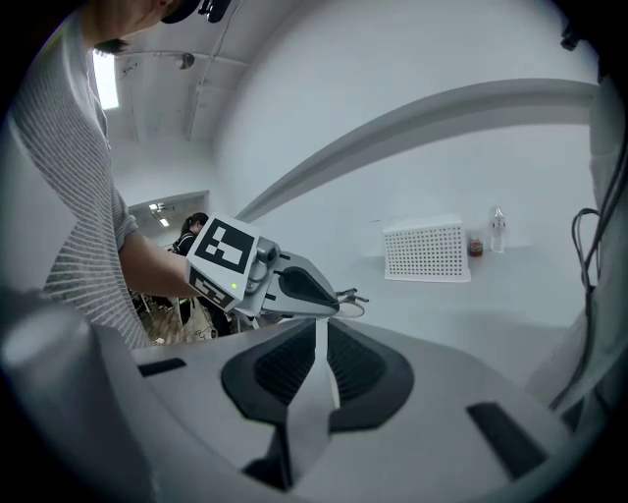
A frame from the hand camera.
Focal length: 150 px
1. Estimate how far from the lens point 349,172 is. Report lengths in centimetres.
89.2
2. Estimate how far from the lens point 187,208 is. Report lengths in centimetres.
332.3
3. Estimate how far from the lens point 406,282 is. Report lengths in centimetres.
52.2
